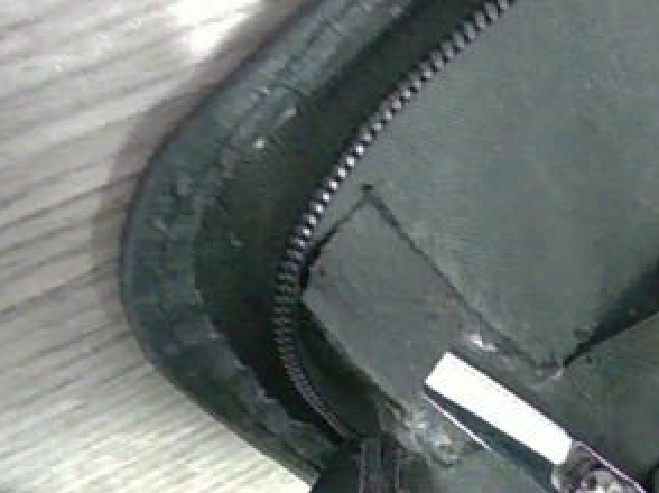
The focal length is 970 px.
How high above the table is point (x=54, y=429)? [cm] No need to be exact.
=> 0
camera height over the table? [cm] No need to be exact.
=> 10
